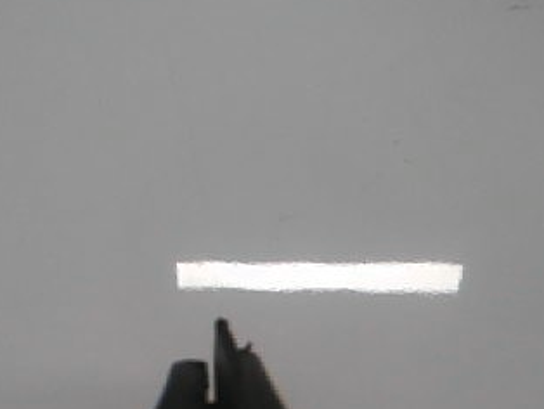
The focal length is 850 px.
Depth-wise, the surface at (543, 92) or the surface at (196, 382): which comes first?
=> Going with the surface at (196, 382).
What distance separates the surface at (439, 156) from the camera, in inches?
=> The depth is 13.8 in.
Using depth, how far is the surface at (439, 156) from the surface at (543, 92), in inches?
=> Around 1.9 in.
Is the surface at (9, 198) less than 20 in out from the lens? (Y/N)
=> Y
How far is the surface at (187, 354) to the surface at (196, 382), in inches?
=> About 9.2 in apart.
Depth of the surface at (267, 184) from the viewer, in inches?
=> Approximately 13.6 in.
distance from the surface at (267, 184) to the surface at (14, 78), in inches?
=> Roughly 4.5 in in a straight line.
